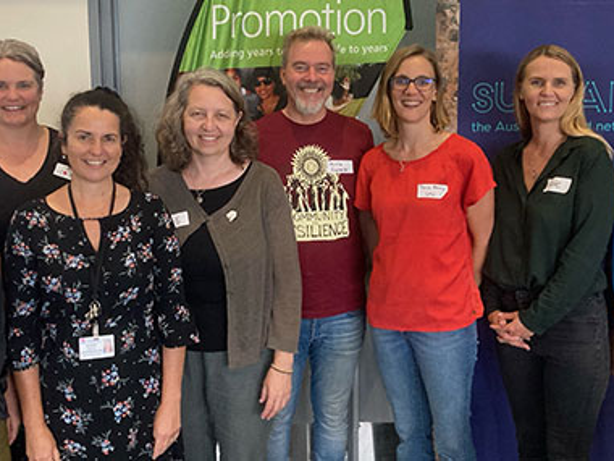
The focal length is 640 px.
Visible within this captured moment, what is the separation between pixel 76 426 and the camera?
167cm

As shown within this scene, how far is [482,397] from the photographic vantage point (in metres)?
2.86

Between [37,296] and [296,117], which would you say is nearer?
[37,296]

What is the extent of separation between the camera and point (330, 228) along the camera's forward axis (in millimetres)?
2207

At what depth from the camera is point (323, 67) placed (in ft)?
7.22

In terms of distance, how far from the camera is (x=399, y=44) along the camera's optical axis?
271 centimetres

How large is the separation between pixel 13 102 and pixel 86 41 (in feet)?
2.90

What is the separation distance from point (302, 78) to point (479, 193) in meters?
0.71

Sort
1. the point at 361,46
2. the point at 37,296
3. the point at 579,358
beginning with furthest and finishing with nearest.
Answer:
the point at 361,46, the point at 579,358, the point at 37,296

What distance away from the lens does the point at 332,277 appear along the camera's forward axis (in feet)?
7.18

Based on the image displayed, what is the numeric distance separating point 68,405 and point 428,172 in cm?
130

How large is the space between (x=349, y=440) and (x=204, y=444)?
3.74 ft

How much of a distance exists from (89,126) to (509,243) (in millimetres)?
1403

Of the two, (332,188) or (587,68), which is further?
(587,68)

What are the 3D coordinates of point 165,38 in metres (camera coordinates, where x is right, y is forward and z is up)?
(-0.62, 2.79, 0.84)

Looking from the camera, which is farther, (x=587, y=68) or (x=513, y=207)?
(x=587, y=68)

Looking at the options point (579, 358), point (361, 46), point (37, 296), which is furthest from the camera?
point (361, 46)

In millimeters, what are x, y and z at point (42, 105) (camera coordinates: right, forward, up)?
(-1194, 2877, 562)

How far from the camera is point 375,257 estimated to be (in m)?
2.21

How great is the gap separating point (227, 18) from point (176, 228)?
123cm

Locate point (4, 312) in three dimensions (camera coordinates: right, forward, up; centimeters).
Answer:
(-81, 169, -22)

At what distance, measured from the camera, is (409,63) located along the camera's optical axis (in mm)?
2129

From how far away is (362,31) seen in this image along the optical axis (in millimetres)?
2693
